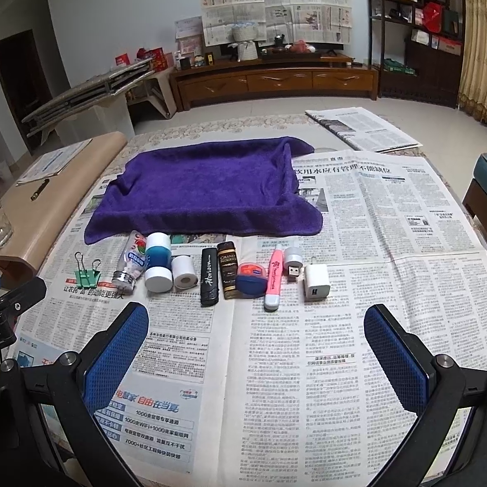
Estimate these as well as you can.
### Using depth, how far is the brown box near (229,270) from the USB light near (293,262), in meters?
Approximately 0.08 m.

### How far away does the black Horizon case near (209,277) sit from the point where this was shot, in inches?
I'd say 12 in.

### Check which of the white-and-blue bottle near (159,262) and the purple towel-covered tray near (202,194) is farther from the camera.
The farther one is the purple towel-covered tray.

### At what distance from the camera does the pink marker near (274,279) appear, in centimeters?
About 28 cm from the camera.

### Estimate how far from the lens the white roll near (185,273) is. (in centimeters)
Close to 28 cm.

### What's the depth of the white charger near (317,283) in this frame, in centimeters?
About 26 cm from the camera.

